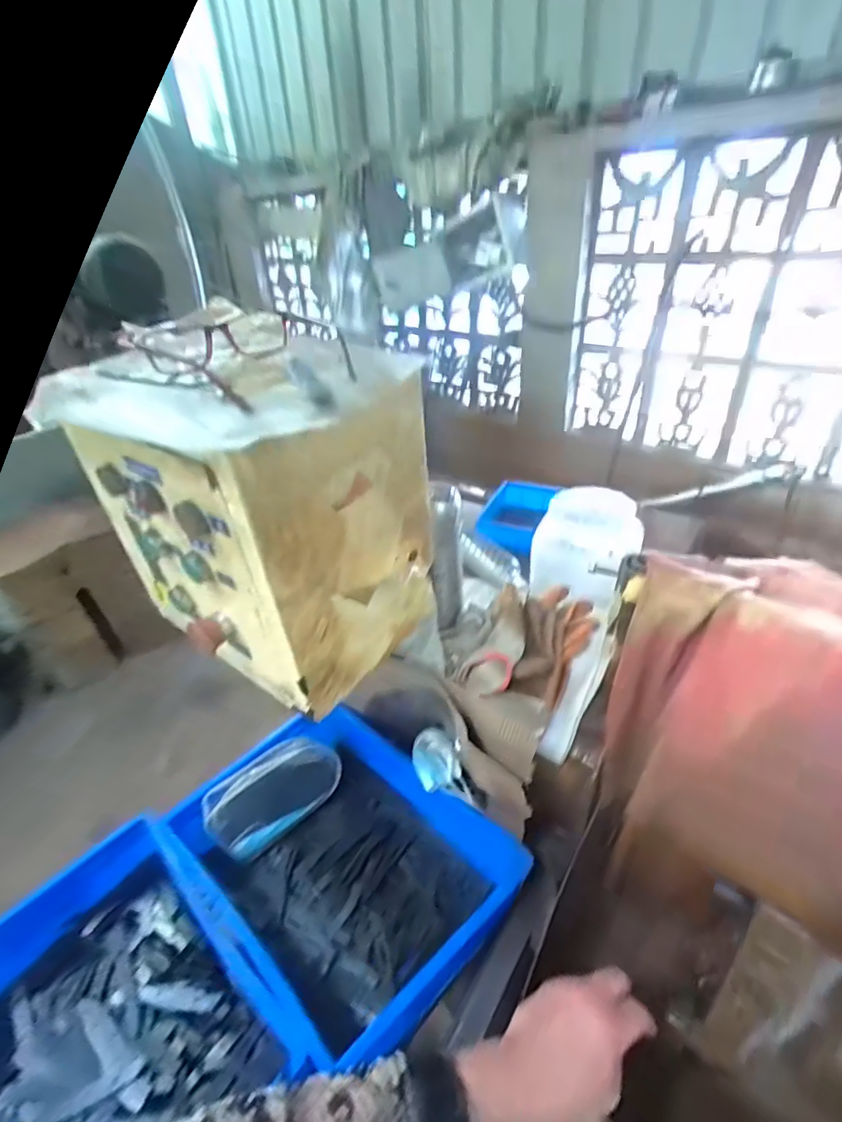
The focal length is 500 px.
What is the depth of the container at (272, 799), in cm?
78.0
